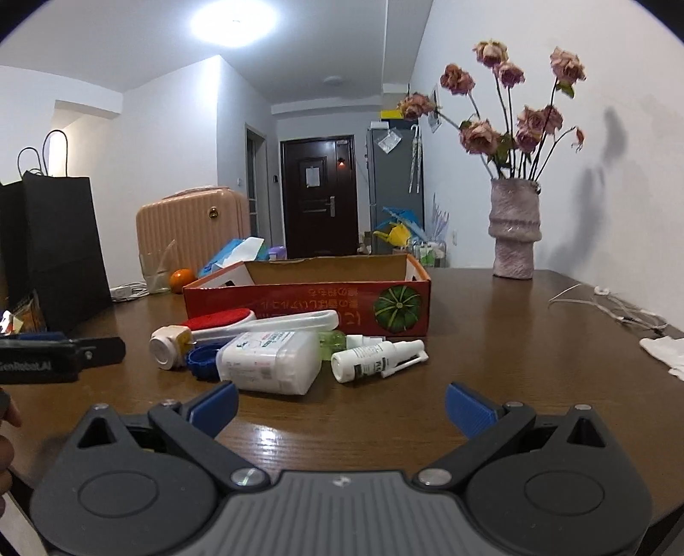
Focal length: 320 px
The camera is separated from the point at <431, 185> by 2.62m.
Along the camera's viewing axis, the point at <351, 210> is 4.79m out.
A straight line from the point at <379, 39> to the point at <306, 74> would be 1.18m long.
